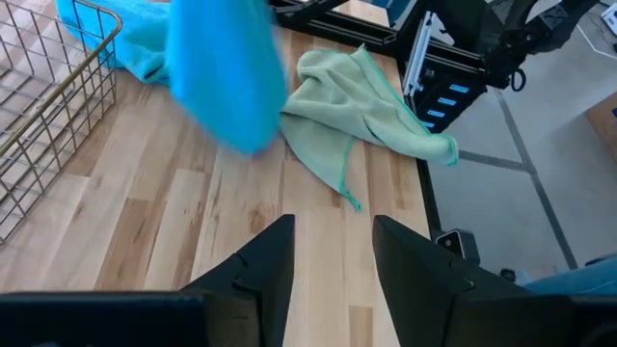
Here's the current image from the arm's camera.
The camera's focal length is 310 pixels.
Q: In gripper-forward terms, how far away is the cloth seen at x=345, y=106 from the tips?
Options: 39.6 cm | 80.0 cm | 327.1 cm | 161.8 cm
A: 39.6 cm
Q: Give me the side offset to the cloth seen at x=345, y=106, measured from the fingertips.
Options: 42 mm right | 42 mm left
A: 42 mm right
